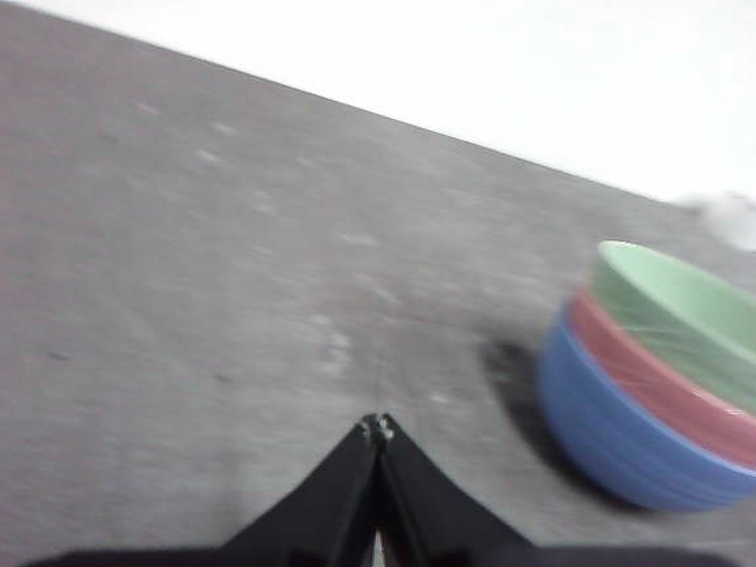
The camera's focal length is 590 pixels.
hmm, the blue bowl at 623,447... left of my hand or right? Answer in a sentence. From the hand's current position, the blue bowl at 623,447 is to the right.
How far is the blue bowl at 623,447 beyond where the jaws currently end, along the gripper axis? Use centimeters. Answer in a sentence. Along the gripper's pointing direction, the blue bowl at 623,447 lies ahead of the fingertips by 14.0 centimeters.
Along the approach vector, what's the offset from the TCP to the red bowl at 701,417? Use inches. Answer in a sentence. Only counting the approach direction, the red bowl at 701,417 is forward of the fingertip plane by 4.9 inches.
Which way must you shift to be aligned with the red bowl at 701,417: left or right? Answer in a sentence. For alignment with the red bowl at 701,417, the direction of travel is right.
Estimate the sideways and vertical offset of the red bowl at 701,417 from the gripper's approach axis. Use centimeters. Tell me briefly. It's 14.9 centimeters right and 6.8 centimeters down.
